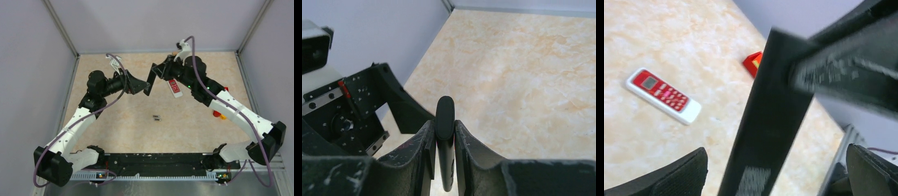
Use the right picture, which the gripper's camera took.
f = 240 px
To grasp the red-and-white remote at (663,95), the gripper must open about 49 millimetres.
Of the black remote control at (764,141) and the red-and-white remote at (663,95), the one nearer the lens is the black remote control.
